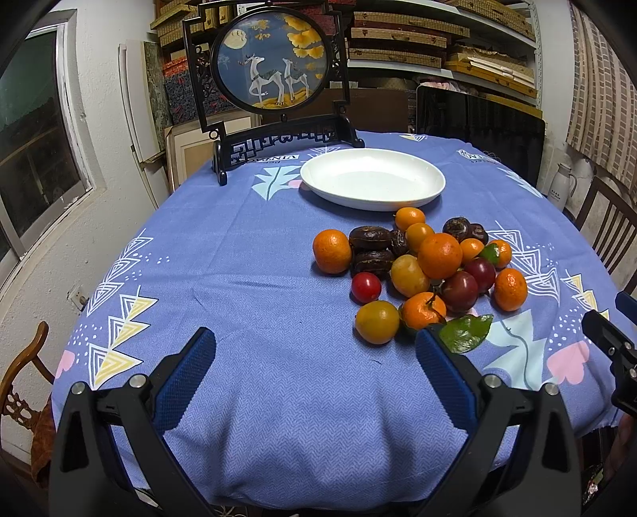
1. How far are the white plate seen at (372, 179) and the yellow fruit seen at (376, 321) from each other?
33.0 centimetres
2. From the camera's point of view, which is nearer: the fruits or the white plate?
The fruits
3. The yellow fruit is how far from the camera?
18.6 centimetres
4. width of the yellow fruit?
3.7 centimetres
